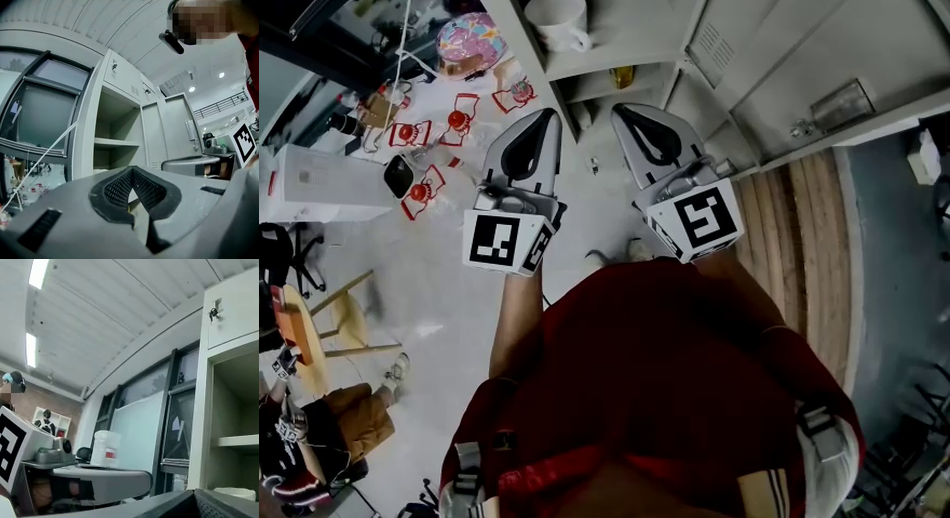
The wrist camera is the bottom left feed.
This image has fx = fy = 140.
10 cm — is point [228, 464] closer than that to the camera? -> no
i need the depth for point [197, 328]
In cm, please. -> 153.9 cm
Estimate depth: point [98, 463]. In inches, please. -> 52.1 in
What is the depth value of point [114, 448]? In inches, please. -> 56.5 in
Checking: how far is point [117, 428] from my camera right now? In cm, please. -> 268.5 cm
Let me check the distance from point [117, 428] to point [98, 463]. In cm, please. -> 136.5 cm
